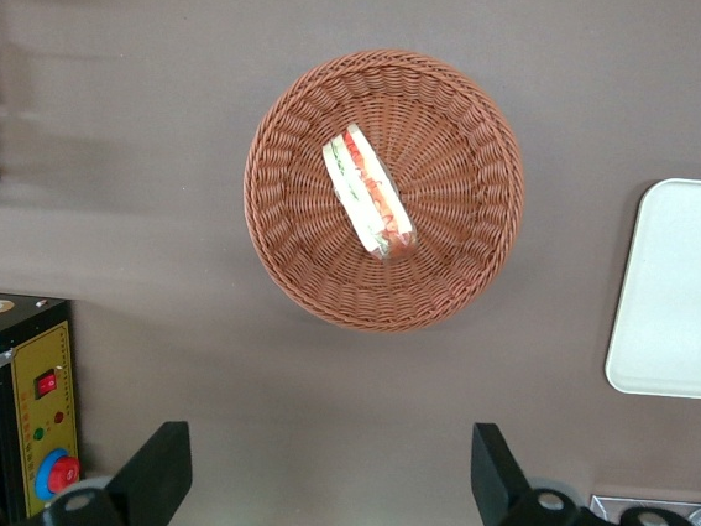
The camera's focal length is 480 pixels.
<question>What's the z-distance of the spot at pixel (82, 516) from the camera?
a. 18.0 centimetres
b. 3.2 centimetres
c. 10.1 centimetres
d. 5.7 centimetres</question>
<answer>c</answer>
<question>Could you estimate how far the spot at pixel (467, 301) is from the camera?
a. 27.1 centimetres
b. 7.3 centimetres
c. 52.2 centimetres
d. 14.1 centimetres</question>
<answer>c</answer>
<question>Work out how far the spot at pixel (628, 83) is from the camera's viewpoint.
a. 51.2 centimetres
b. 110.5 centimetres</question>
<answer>a</answer>
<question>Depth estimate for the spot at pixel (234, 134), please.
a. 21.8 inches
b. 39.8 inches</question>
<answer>a</answer>
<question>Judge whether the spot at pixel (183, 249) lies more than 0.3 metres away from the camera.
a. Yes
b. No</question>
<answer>a</answer>
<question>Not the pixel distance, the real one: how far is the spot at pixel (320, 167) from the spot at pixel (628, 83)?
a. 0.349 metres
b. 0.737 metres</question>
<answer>a</answer>
